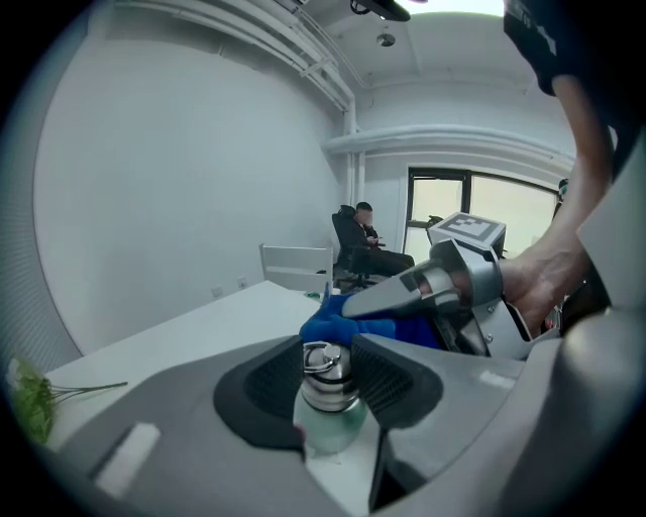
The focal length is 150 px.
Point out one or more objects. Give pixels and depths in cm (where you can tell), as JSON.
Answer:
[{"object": "cloth", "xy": [348, 326], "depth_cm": 12.2}, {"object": "person", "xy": [385, 259], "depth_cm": 153.2}, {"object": "small bottle", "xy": [325, 404]}]

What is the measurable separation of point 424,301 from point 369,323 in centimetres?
4.8

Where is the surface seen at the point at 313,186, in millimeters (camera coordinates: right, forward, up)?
(-165, 2027, 1033)

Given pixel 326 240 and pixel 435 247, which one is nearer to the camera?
pixel 435 247

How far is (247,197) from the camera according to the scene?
130.2cm

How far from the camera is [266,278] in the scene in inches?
30.37

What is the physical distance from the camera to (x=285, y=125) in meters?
1.449

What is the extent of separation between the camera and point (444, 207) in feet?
6.239

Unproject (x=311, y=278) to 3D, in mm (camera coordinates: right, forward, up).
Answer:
(-66, 725, -90)

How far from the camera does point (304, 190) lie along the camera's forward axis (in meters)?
1.908

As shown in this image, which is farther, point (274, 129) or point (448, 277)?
point (274, 129)

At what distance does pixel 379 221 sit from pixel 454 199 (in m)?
1.241

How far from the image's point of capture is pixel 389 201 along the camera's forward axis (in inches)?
88.88

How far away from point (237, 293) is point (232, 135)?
1.471 metres

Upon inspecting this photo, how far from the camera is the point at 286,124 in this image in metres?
1.457

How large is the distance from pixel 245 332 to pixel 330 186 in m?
2.469

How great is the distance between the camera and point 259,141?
4.152ft
